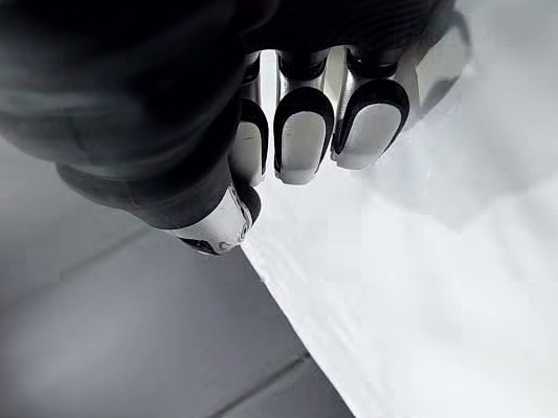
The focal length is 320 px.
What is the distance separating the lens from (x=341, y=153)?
11.7 cm

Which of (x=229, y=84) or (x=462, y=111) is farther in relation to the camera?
(x=462, y=111)

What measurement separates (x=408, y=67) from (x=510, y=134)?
1.18 inches

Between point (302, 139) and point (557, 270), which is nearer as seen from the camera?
point (557, 270)

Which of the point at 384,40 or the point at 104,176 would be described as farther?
the point at 384,40

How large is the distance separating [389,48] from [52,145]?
0.263 ft

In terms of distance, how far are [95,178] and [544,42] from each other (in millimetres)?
93

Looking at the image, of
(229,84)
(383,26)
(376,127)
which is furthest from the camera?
(376,127)

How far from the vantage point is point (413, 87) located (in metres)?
0.094

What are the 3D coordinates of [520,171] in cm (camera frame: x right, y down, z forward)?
(6.0, -0.9, 8.4)

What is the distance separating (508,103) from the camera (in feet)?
0.255

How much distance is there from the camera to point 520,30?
6.8cm

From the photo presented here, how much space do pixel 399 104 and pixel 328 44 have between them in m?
0.027

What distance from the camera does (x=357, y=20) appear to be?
2.60 inches

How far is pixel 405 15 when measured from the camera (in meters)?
0.066

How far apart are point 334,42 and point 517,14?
37 mm

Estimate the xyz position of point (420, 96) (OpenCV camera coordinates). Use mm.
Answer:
(41, -33, 96)

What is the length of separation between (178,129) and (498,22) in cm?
7.1

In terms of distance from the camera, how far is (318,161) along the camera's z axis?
0.133 m

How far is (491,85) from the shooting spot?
0.259 ft

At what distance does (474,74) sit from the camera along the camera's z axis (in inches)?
3.18

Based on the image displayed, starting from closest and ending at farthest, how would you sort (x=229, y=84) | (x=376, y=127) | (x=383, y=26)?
(x=229, y=84) → (x=383, y=26) → (x=376, y=127)

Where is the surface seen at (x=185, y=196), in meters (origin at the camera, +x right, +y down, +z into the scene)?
(-0.021, -0.003, 0.069)
